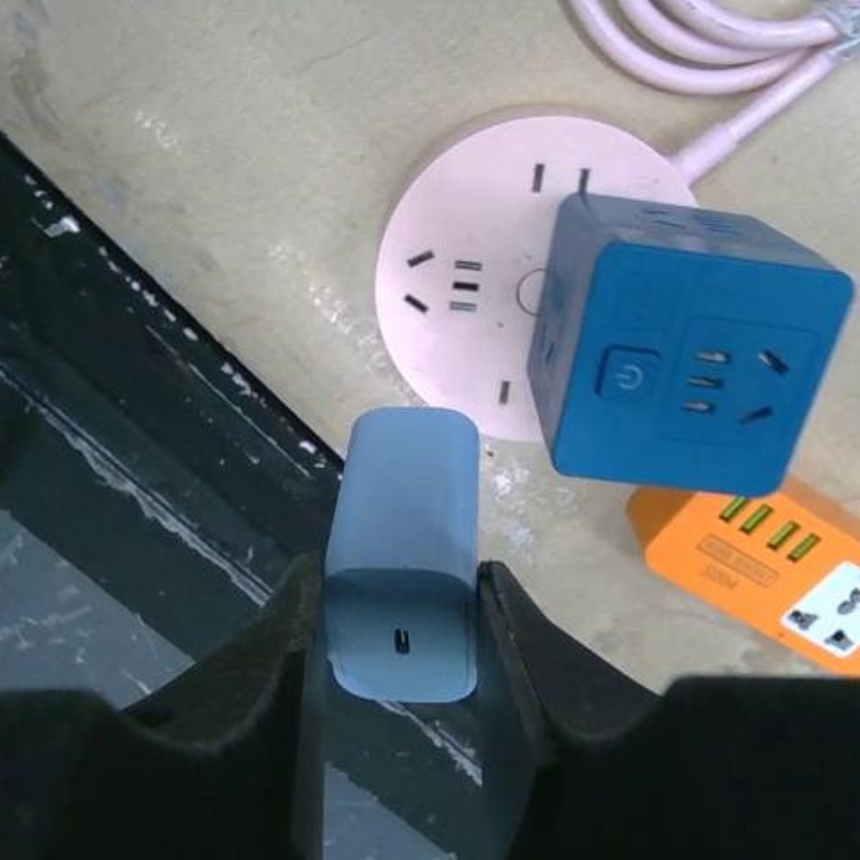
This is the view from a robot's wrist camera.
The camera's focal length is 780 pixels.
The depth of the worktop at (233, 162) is 24.6 cm.
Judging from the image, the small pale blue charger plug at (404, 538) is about 5.8 cm long.
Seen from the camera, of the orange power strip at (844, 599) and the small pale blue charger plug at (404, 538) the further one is the orange power strip.
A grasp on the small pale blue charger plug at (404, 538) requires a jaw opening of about 2.6 cm.
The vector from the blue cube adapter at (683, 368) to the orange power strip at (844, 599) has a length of 15.6 cm.
